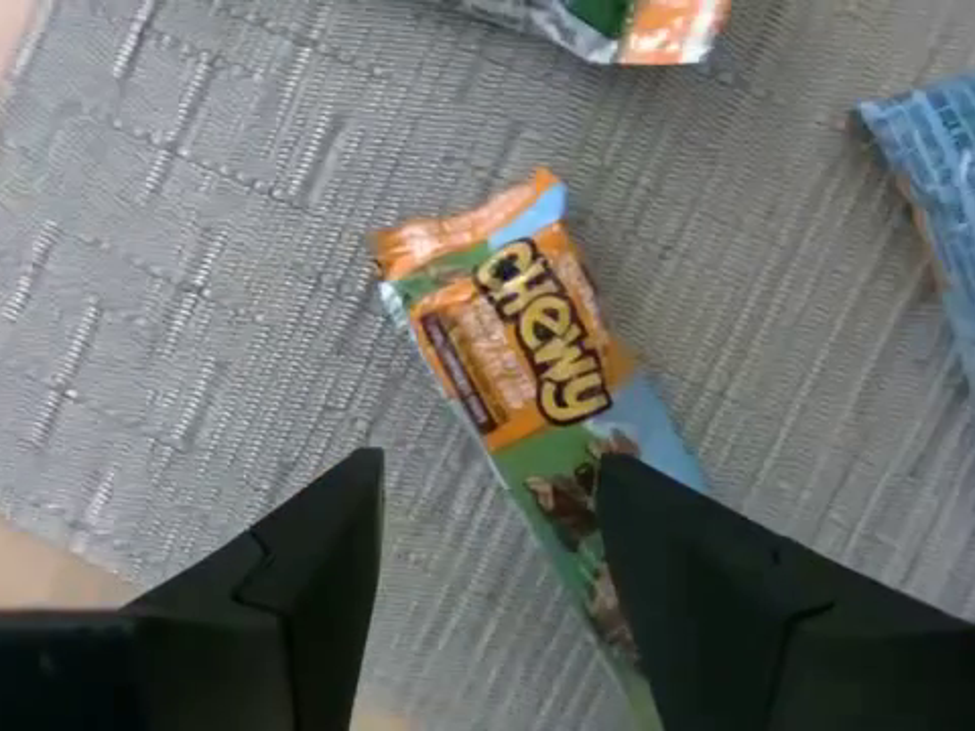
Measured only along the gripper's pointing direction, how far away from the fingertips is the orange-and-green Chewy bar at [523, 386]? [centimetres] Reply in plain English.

1.4 cm.

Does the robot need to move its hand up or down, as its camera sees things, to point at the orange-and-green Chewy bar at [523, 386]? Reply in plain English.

Go up.

